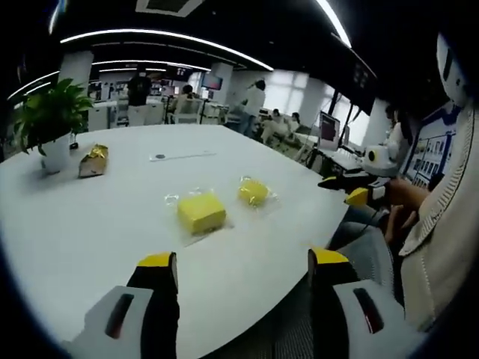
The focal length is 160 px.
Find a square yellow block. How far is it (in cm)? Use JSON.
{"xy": [200, 212], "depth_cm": 30.6}
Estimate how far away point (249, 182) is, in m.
0.46
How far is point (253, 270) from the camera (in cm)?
25.6
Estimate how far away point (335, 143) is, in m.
1.01
